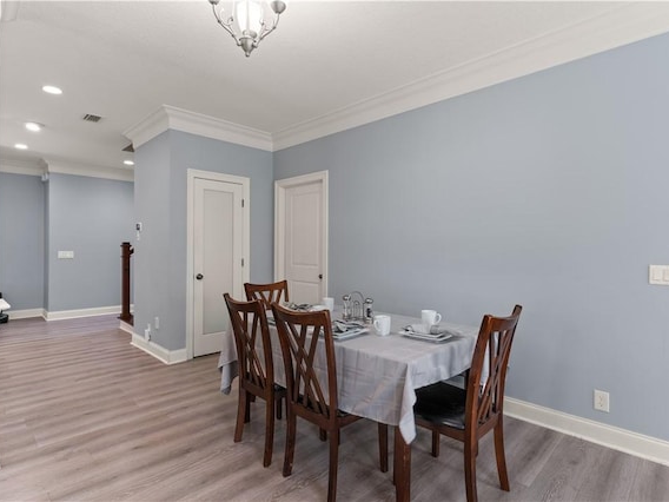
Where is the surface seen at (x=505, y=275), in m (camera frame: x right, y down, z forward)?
(1.28, 0.18, 2.84)

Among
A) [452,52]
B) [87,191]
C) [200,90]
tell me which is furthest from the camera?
[87,191]

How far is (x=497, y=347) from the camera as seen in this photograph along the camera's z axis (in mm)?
1763

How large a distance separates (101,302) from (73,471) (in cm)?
572

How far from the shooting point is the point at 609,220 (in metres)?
2.37

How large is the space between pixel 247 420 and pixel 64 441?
113 centimetres

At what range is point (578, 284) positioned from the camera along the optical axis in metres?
2.49

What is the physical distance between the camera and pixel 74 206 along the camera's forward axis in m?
6.82

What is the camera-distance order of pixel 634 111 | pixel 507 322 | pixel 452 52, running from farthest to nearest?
1. pixel 452 52
2. pixel 634 111
3. pixel 507 322

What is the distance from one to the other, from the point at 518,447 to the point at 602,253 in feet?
4.35

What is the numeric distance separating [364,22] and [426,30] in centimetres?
43

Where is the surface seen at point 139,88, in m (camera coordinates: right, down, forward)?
(-1.77, -1.47, 3.57)

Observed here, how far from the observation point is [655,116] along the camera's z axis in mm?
2213

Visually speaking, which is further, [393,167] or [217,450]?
[393,167]

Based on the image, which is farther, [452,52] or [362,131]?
[362,131]

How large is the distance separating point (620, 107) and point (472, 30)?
1048 millimetres

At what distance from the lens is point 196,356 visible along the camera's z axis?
4410mm

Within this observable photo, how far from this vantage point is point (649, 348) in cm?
223

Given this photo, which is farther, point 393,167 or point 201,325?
point 201,325

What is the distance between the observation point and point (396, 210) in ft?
11.8

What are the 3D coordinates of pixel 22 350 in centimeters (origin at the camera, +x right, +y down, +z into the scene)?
(-371, 119, 472)

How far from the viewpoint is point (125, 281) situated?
6077 millimetres

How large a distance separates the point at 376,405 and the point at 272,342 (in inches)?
32.4
